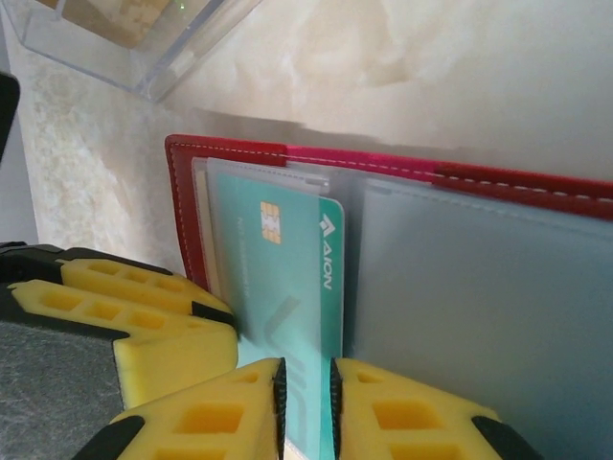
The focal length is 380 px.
Question: Depth estimate for the teal card at (287,260), please.
A: 4.1 inches B: 1.9 inches C: 9.0 inches
Answer: A

Question: Which is farther from the spot the photo was taken from, pixel (44,20) or pixel (547,340)?
A: pixel (547,340) B: pixel (44,20)
Answer: B

Question: Work out whether pixel (133,54) or pixel (554,45) is the more distant one.
A: pixel (133,54) B: pixel (554,45)
Answer: A

Question: Estimate depth: pixel (522,402).
A: 4.4 inches B: 1.9 inches C: 2.9 inches
Answer: C

Question: In this picture, how far from the camera is pixel (414,276)?
A: 3.5 inches B: 5.0 inches
Answer: A

Question: Tell me the distance from the viewpoint to pixel (445,266).
A: 1.6 inches B: 3.2 inches
Answer: B

